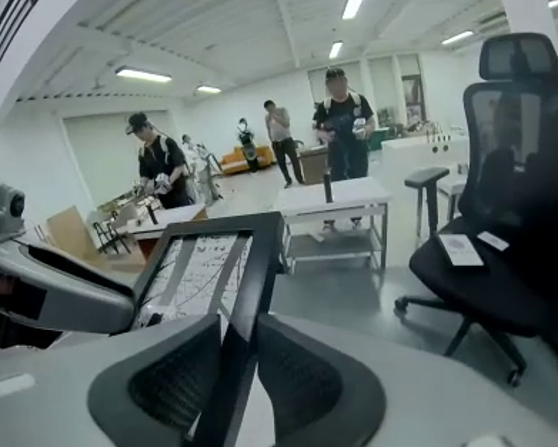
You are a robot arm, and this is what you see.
depth of pixel (60, 102)
2.20 metres
depth check: the white table at (331, 212) vs pixel (211, 12), which is farther
pixel (211, 12)
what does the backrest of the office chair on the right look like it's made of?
it looks like black mesh fabric stretched over a plastic frame.
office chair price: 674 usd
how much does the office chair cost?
674 usd
Pixel (60, 102) from the white table at (331, 212), distance?
4.57 metres
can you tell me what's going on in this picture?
it's a wide-angle view from a gripper in a bright, white workshop or office, with a few people standing around near tables and a black office chair on the right.
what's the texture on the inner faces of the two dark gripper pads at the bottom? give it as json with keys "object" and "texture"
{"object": "gripper pads", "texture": "fine textured grid or mesh-like"}
Check whether the distance from the camera to pixel (226, 137) exceeds 4 metres.
yes
